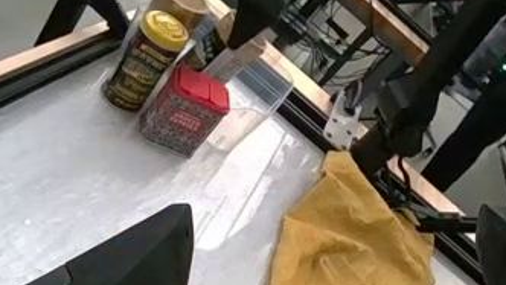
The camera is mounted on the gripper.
(1) How far back from the lens is the yellow-capped jar at x=156, y=46?
Solution: 498 mm.
(2) Check: the yellow-capped jar at x=156, y=46 lies to the left of the end effector? Return a boolean.
Solution: True
